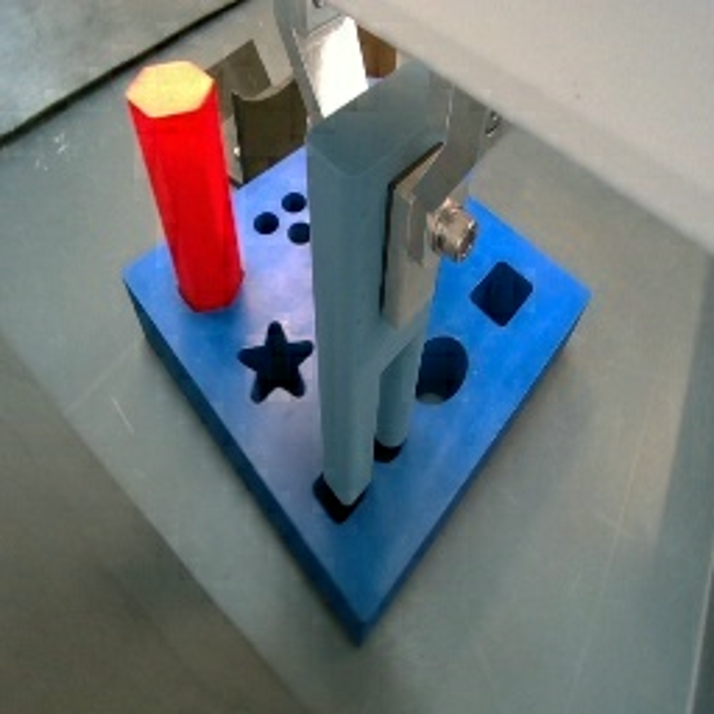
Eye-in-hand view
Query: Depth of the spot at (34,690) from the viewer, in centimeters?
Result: 15.9 centimeters
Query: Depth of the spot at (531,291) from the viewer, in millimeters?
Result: 302 millimeters
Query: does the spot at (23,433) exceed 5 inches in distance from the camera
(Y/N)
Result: Y
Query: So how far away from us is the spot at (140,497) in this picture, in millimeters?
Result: 272 millimeters
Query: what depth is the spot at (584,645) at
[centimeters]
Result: 24.3 centimeters
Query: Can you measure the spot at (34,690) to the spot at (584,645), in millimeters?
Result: 263 millimeters
